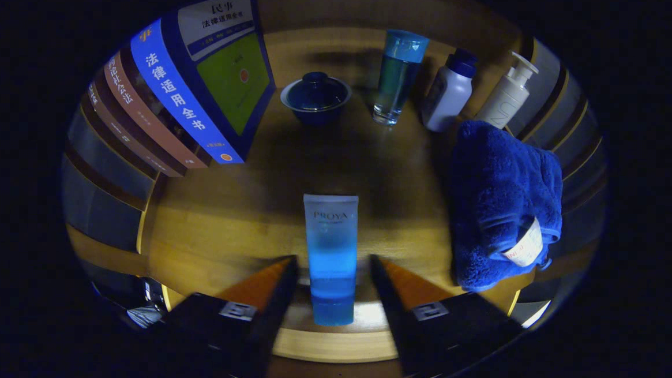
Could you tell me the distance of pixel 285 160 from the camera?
0.186 metres

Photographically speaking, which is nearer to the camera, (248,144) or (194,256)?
(194,256)

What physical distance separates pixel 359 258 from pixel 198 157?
0.203 m

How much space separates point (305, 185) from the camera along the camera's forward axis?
0.174 meters

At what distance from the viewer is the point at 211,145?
154mm

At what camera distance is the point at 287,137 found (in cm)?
19.9

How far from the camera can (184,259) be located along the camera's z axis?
139mm

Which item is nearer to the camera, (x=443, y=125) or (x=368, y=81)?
(x=443, y=125)

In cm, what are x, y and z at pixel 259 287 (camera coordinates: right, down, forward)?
(-4.6, 6.7, 9.2)

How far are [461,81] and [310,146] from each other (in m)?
0.180

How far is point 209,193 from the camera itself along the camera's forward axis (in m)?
0.171

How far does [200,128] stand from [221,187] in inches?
2.99

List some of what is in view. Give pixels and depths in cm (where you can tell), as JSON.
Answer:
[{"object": "wooden countertop", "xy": [223, 228], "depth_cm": 15.7}, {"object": "pump bottle", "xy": [509, 92]}, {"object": "folded blue towel", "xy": [500, 199]}, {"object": "translucent blue tube", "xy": [331, 245]}, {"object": "blue cap", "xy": [405, 48]}, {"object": "dark blue lidded bowl", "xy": [315, 97], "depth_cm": 16.9}]

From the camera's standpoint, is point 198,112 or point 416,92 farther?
point 416,92

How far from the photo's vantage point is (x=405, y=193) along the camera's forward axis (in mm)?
170

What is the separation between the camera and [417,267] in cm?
14.0

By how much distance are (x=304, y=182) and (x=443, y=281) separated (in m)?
0.171

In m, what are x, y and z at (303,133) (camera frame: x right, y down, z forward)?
(-0.037, -0.072, 0.201)
